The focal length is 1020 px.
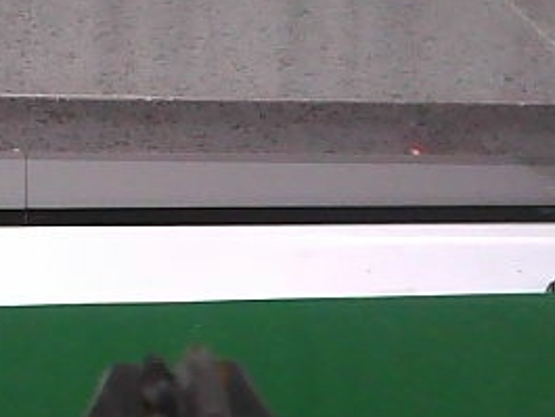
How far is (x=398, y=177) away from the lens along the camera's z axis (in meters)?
0.703

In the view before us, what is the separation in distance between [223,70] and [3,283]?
0.654 ft

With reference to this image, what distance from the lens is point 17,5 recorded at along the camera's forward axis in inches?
28.71

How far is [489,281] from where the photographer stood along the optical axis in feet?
2.189

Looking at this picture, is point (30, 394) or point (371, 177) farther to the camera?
point (371, 177)

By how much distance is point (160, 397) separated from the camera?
0.109m

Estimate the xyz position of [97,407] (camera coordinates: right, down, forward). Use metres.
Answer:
(-0.018, 0.020, 0.104)

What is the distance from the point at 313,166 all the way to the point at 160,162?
102mm

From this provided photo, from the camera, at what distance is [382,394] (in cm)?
45.4

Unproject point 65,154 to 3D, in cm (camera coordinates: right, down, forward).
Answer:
(-13.2, -3.4, 63.3)

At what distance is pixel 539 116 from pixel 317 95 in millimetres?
148

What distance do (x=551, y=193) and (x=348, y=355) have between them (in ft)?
1.035

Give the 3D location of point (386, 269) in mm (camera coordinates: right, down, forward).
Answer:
(69, 39, 665)

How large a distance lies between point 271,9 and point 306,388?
1.310ft

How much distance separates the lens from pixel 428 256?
68.3 centimetres

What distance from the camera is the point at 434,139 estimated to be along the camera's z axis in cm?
68.1

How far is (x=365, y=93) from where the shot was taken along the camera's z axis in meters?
0.665

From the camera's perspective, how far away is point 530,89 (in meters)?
0.700

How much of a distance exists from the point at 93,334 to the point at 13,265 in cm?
17.3
